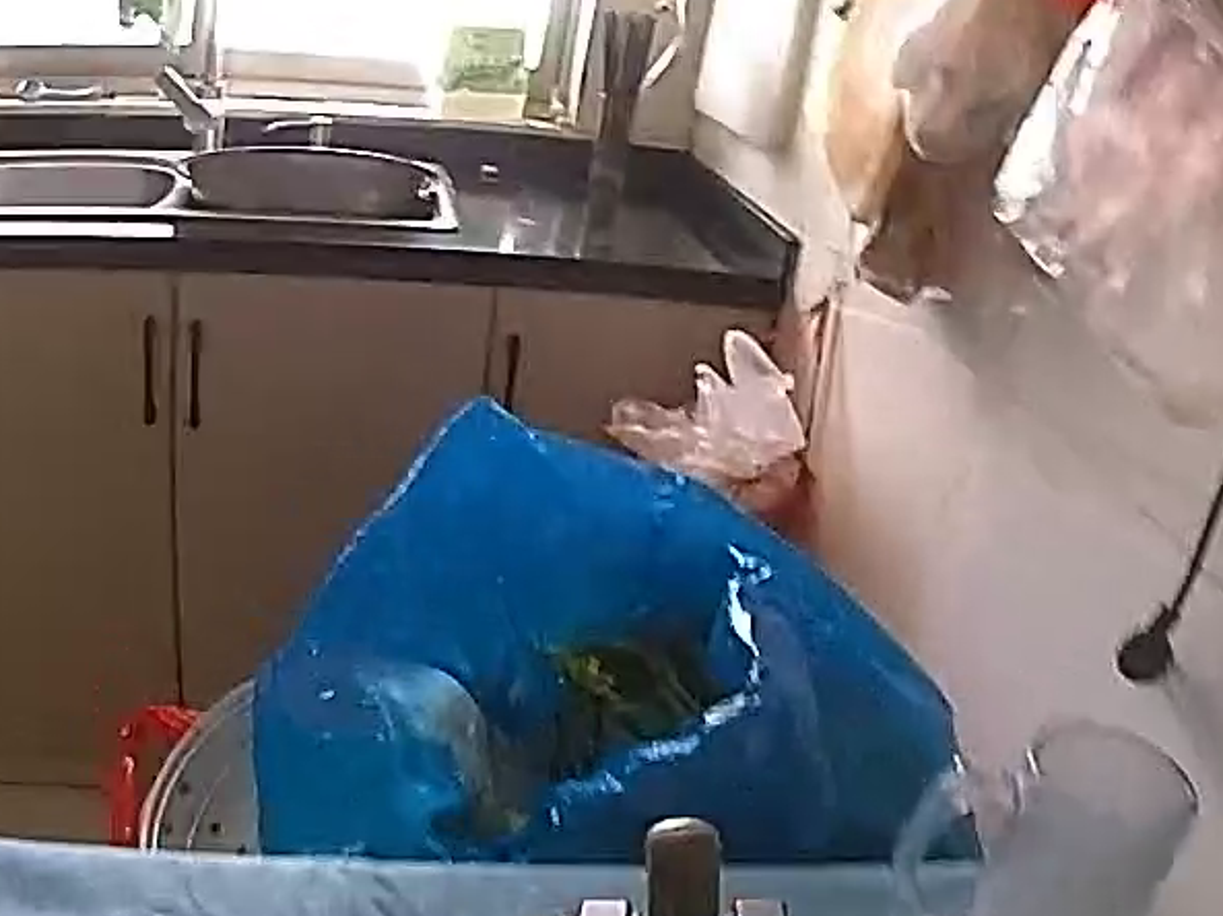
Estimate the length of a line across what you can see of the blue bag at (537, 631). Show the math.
Actual size ≈ 40.4 cm
Edges: (293, 624), (897, 643)
Apparent size = √((897 - 293)² + (643 - 624)²) = 604 px
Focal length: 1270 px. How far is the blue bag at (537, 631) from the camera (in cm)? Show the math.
Depth = focal length · actual size / apparent size = 1270 · 40.4 / 604 = 84.9 cm
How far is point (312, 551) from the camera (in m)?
1.49
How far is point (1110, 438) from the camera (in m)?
0.84
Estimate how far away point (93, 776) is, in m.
1.58
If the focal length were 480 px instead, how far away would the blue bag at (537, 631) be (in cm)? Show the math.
Depth = focal length · actual size / apparent size = 480 · 40.4 / 604 = 32.1 cm
